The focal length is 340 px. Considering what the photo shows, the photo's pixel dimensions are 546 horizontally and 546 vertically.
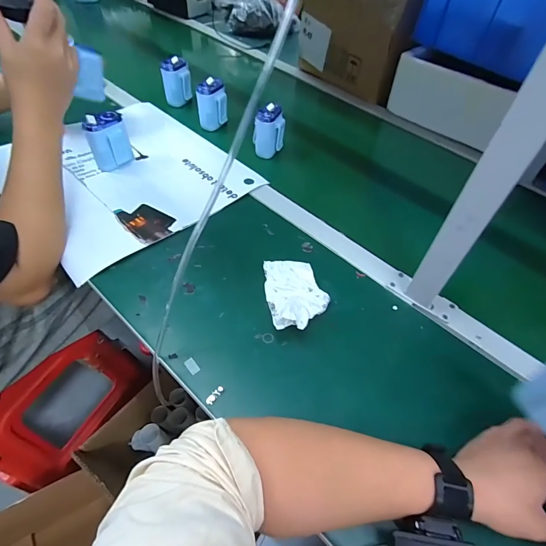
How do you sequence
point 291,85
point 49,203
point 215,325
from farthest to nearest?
point 291,85 → point 49,203 → point 215,325

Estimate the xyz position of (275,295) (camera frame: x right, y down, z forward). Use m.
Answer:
(0.005, 0.033, 0.468)

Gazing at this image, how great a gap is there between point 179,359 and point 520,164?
409mm

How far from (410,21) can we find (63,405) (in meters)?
1.411

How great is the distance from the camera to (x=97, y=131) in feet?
1.951

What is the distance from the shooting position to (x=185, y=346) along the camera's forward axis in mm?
423

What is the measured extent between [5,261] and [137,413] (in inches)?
21.09

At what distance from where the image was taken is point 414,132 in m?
0.807

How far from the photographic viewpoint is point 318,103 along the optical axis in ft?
3.285

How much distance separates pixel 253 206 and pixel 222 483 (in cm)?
44.8

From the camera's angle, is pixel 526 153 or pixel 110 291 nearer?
pixel 526 153

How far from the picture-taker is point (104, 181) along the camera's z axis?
626mm

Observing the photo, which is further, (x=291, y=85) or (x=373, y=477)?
(x=291, y=85)

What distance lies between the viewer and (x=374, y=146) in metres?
0.907

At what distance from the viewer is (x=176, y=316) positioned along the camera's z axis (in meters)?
0.449

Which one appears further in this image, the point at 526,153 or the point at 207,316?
the point at 207,316

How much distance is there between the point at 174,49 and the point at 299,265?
1245 millimetres

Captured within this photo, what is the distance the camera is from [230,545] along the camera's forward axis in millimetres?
204

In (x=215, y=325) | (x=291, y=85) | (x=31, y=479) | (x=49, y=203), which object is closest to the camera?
(x=215, y=325)

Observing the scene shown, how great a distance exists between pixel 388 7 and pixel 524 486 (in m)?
0.896

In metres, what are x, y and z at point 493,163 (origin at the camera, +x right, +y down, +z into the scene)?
(0.210, -0.103, 0.316)

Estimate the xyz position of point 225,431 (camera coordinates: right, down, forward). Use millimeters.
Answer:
(-37, 127, 263)

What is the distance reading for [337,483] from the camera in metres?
0.273
